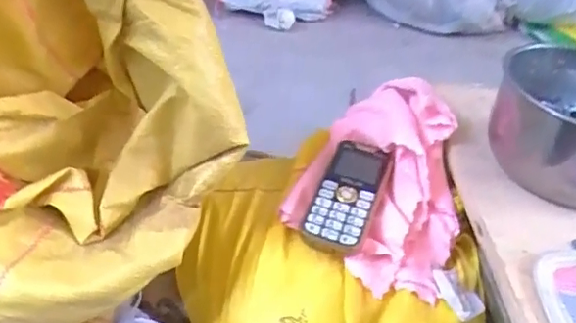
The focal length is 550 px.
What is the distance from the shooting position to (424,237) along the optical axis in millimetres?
519

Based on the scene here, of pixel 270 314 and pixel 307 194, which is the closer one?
pixel 270 314

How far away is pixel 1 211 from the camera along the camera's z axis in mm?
422

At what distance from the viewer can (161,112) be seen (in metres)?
0.453

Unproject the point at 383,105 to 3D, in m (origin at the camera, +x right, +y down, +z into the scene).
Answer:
(0.105, -0.062, 0.601)

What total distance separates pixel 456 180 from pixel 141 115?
314mm

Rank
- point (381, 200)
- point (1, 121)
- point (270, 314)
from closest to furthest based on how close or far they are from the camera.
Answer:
point (1, 121) < point (270, 314) < point (381, 200)

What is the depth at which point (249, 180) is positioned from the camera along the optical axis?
0.550 metres

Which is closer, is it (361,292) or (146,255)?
(146,255)

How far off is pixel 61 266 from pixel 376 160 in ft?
1.028

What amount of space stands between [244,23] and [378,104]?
1.671m

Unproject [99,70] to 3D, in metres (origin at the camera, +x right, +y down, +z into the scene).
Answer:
(-0.163, -0.078, 0.471)

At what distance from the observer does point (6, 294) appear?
38.4 cm

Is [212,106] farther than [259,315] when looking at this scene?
No

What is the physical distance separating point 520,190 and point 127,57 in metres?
0.378

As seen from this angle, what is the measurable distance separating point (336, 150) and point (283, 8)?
1955 mm

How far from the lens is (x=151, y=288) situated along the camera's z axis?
0.538 meters

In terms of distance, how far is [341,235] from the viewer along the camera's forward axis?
0.486 meters

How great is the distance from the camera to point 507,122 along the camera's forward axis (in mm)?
538

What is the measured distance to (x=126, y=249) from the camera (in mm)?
431

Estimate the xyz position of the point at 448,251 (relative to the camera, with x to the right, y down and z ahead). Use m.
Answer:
(0.153, 0.086, 0.522)

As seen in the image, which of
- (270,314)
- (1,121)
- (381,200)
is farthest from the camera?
(381,200)

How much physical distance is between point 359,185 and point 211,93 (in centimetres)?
19.0
